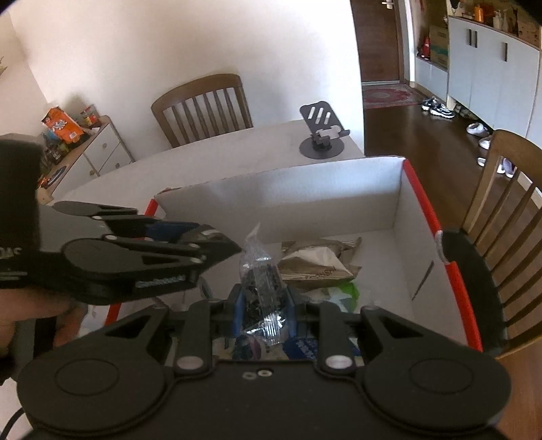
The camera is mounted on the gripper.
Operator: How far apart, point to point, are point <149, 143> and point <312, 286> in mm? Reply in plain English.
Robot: Around 1327mm, point to point.
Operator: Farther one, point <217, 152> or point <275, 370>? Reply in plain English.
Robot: That's point <217, 152>.
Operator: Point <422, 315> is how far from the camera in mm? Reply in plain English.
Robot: Around 192mm.
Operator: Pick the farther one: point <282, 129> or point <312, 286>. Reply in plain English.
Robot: point <282, 129>
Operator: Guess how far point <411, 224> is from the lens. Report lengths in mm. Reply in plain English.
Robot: 217mm from the camera.
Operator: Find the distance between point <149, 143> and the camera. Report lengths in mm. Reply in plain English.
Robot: Maybe 1234mm.
